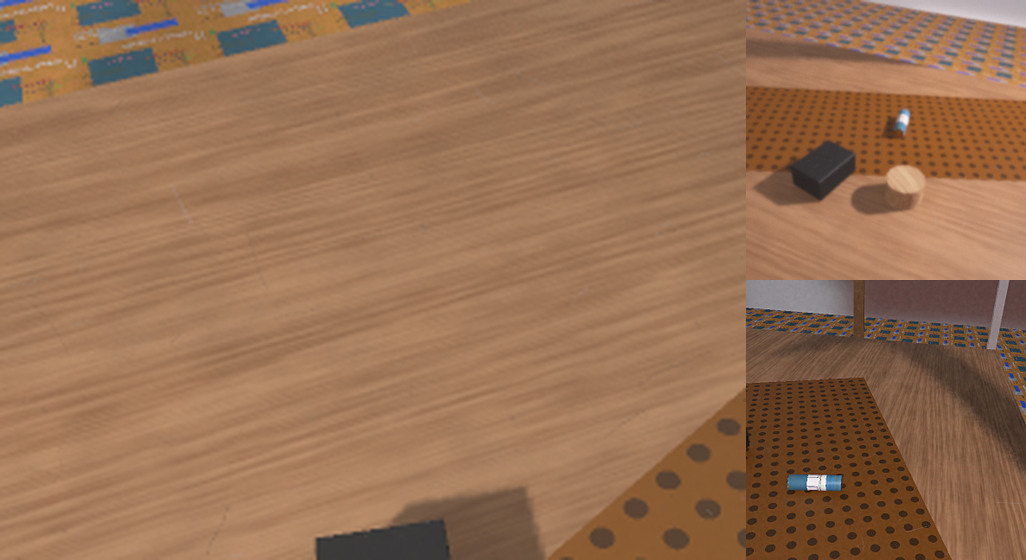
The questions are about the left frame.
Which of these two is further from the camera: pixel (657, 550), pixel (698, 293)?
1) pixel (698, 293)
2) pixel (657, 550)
1) pixel (698, 293)

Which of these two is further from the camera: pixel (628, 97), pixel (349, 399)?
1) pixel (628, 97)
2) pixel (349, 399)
1) pixel (628, 97)

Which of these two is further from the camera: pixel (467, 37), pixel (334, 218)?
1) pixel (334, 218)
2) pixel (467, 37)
2) pixel (467, 37)

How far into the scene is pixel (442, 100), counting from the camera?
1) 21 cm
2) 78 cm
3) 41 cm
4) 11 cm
2) 78 cm

